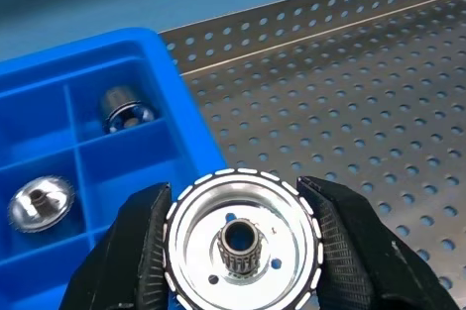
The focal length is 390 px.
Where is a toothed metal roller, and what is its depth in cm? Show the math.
Position in the image: (244, 247)
Edges: (165, 250), (321, 250)
Size in the image = 321 - 165 = 156 px
Actual size: about 3.4 cm
Distance from the camera = focal length * actual size / size in the image = 390 * 3.4 / 156 = 8.5 cm
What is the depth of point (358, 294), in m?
0.068
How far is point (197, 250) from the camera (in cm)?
8.8
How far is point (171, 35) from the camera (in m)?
0.300
